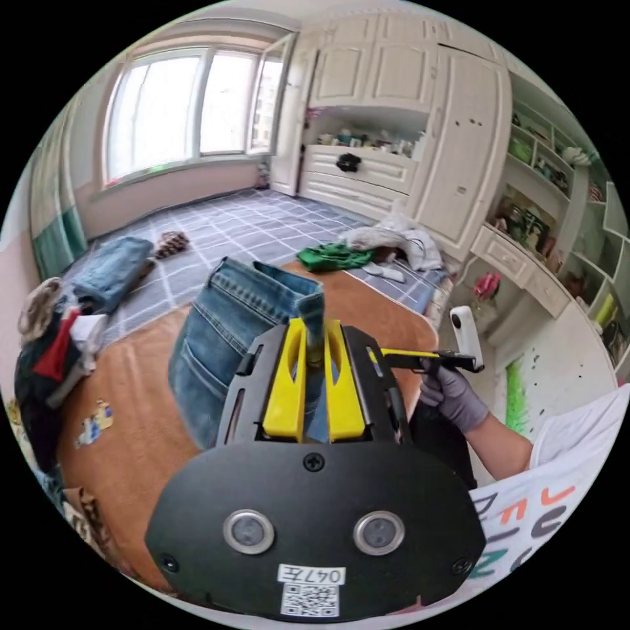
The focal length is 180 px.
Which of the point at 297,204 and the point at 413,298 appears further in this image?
the point at 297,204

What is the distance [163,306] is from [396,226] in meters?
1.579

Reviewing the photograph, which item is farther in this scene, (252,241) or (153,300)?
(252,241)

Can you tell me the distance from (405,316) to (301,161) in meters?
2.131

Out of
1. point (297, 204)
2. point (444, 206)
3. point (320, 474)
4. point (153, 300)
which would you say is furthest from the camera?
point (297, 204)

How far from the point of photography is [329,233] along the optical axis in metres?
1.376

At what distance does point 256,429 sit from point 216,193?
2868mm

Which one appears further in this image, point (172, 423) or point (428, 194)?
point (428, 194)

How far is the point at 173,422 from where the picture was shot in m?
0.341

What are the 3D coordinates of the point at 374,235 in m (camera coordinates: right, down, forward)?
(0.395, -0.579, 1.153)

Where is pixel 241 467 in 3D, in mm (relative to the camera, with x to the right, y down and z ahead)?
(-23, 45, 43)

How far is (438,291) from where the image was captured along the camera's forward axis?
1.049 m

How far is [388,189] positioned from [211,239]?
1.507 m

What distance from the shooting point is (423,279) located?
107.7 centimetres

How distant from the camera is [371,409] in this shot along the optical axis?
0.068 meters

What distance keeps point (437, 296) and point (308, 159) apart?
6.512ft

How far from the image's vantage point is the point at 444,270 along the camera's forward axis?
1.191 metres

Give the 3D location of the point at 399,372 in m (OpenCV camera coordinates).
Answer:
(0.279, 0.176, 0.573)

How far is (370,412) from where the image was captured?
0.067m

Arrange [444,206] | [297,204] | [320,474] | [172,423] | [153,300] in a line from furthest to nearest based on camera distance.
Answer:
[297,204], [444,206], [153,300], [172,423], [320,474]

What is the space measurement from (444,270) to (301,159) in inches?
76.64

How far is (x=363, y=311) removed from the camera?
0.767 meters

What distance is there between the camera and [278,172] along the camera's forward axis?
6.397ft
